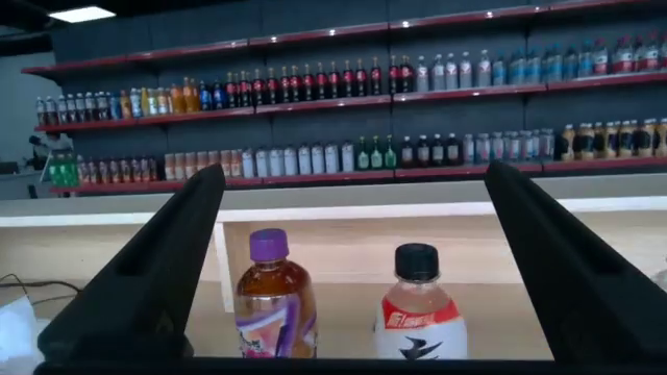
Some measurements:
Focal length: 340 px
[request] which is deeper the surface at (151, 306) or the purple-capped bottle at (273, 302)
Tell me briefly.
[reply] The purple-capped bottle at (273, 302), by depth.
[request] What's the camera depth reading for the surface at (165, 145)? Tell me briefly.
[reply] Maybe 2.33 m.
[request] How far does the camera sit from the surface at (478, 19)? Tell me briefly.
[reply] It's roughly 1.66 m from the lens.
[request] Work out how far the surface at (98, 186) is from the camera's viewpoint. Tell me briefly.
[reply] 2.12 m, roughly.
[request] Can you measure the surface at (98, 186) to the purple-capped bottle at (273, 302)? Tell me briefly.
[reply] Best guess: 2.37 m.
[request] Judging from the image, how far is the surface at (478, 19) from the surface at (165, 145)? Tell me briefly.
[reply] approx 2.05 m
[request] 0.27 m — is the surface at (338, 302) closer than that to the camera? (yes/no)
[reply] no
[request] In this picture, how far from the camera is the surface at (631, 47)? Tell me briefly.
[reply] Around 1.62 m.
